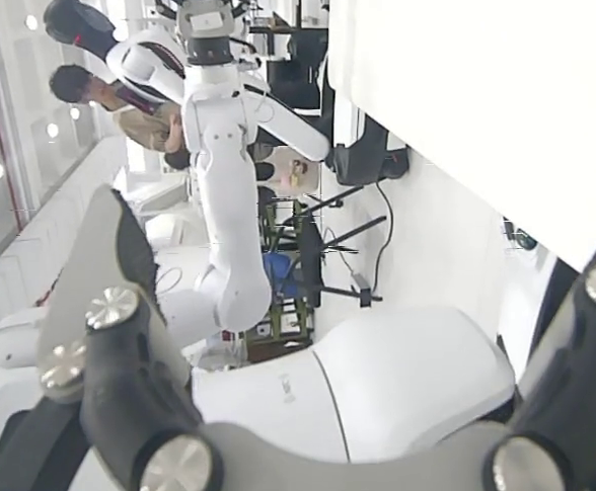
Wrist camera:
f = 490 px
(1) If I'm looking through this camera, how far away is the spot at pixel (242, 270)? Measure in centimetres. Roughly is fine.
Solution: Looks like 76 cm.
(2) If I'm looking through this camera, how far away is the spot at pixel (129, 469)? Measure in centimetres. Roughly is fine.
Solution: Looks like 7 cm.
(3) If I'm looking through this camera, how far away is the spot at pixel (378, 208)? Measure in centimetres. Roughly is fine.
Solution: Looks like 261 cm.
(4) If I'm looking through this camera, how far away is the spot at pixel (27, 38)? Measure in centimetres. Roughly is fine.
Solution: Looks like 537 cm.
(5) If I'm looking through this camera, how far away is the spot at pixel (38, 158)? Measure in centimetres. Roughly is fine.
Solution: Looks like 609 cm.
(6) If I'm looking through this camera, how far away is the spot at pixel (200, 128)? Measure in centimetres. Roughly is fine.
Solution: Looks like 65 cm.
